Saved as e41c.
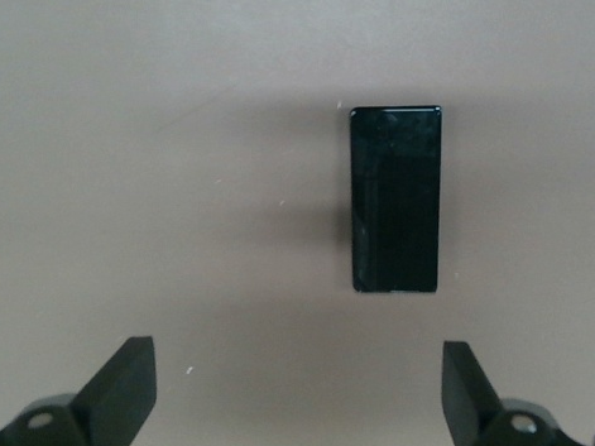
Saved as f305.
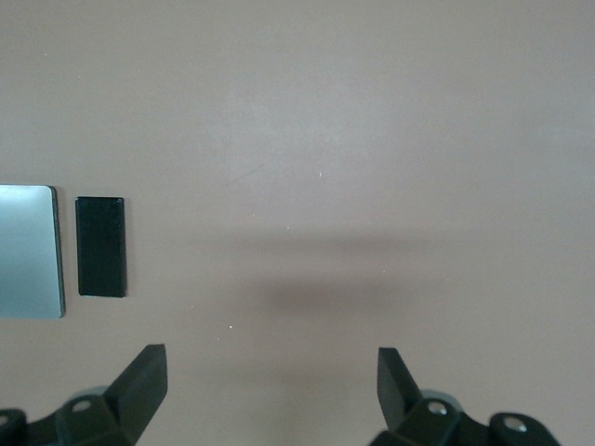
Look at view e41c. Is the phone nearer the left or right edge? Right
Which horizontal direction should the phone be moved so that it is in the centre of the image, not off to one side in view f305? Right
